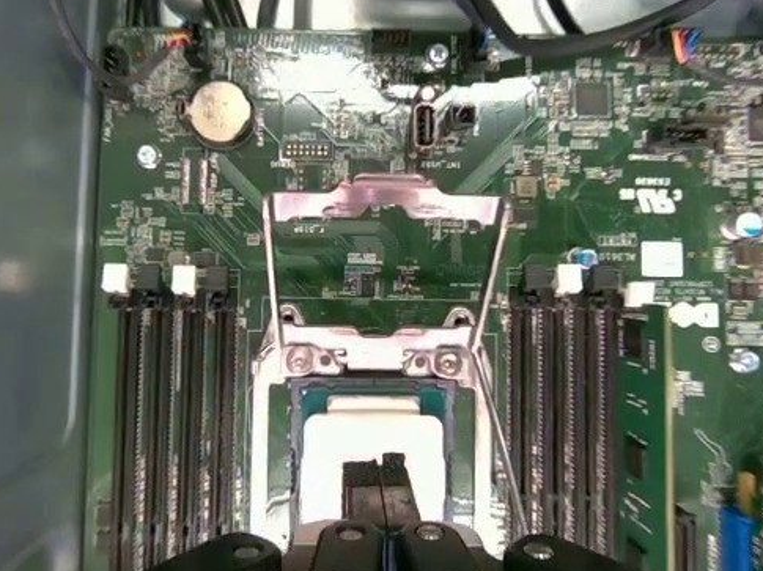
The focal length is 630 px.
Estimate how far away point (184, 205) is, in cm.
20.4
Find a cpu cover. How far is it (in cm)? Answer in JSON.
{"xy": [384, 205], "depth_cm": 19.6}
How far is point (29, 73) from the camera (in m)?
0.164
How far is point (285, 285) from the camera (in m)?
0.201
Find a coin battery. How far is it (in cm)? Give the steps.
Location: (221, 114)
Opposite edges: (197, 90), (243, 136)
Size in pixels = √((243 − 197)² + (136 − 90)²) = 65 px
Physical size ≈ 2.1 cm
Distance = focal length × physical size ÷ size in pixels = 630 × 2.1 ÷ 65 = 20.4 cm
